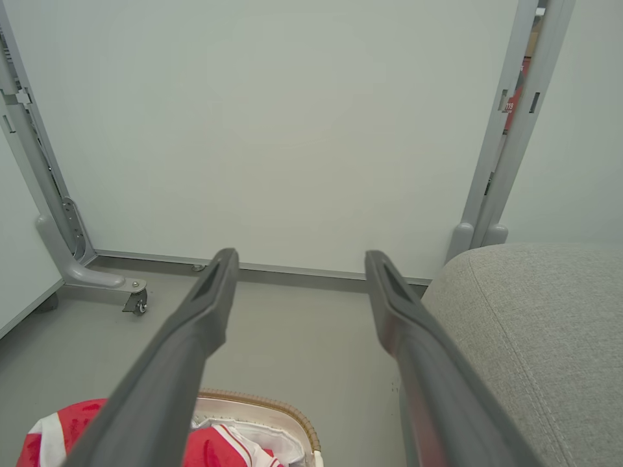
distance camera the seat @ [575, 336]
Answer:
290 millimeters.
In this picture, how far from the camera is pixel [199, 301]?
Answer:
85 millimeters.
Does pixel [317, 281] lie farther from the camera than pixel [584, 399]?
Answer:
Yes.
